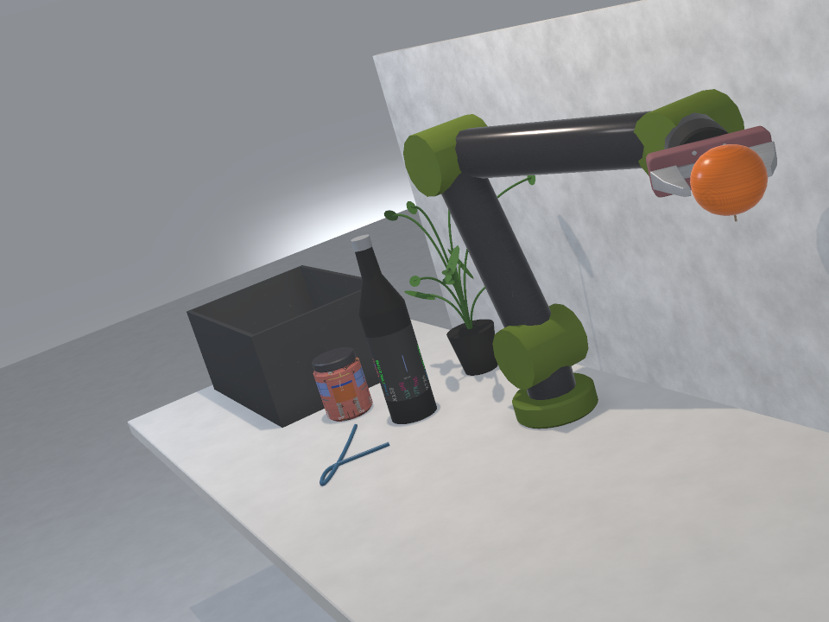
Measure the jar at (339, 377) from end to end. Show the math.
Actual size ~ 12.0 cm
Edges: (330, 350), (353, 418)
Size in pixels = sqrt((353 - 330)**2 + (418 - 350)**2) = 72 px
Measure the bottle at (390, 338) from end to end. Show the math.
Actual size ~ 30.6 cm
Edges: (359, 236), (416, 421)
Size in pixels = sqrt((416 - 359)**2 + (421 - 236)**2) = 194 px
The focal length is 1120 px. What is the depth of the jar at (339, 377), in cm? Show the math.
Distance from the camera = focal length * actual size / size in pixels = 1120 * 12.0 / 72 = 186.7 cm
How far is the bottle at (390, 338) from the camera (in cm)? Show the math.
Distance from the camera = focal length * actual size / size in pixels = 1120 * 30.6 / 194 = 176.7 cm
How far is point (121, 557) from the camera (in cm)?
319.4
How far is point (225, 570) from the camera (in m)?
2.923
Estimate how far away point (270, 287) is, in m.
2.269
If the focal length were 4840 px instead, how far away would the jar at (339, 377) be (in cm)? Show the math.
Distance from the camera = focal length * actual size / size in pixels = 4840 * 12.0 / 72 = 806.7 cm
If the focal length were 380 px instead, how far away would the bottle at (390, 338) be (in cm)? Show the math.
Distance from the camera = focal length * actual size / size in pixels = 380 * 30.6 / 194 = 59.9 cm
